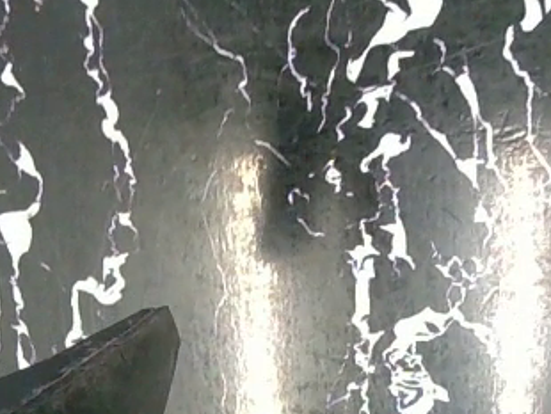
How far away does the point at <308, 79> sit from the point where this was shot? roughly 28.5 centimeters
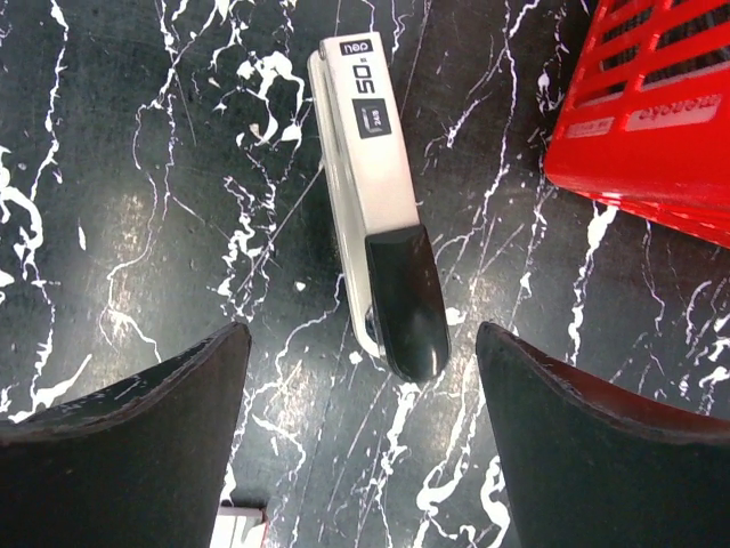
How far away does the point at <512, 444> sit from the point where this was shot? roughly 11.2 centimeters
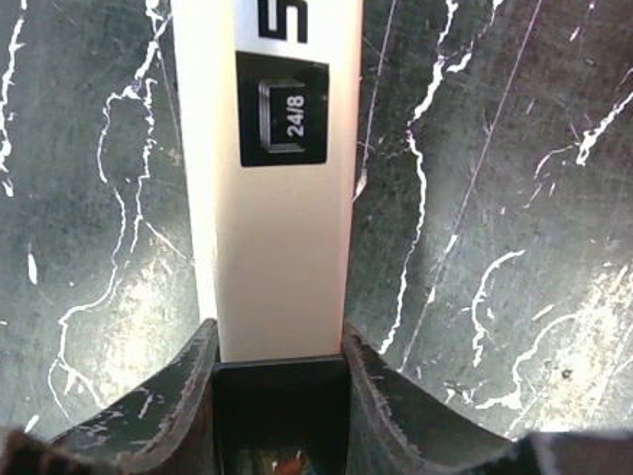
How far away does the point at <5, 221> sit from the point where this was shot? roughly 18.8 centimeters
